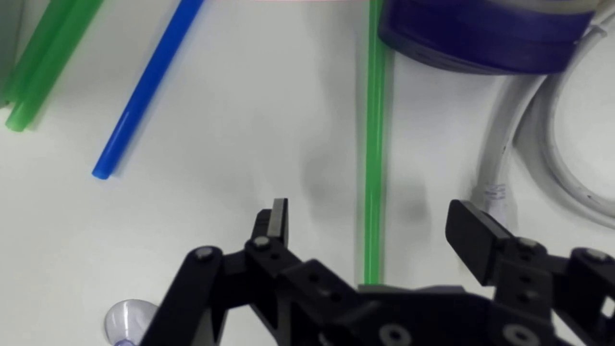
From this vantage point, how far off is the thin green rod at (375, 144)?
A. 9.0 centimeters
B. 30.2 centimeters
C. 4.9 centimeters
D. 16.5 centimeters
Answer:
D
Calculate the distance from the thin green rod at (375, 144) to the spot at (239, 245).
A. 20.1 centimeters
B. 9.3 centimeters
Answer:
B
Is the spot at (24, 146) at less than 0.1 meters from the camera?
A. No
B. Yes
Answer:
A
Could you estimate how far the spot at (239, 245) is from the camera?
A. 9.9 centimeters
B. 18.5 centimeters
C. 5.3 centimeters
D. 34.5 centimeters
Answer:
B
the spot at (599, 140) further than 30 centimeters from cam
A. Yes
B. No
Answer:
B
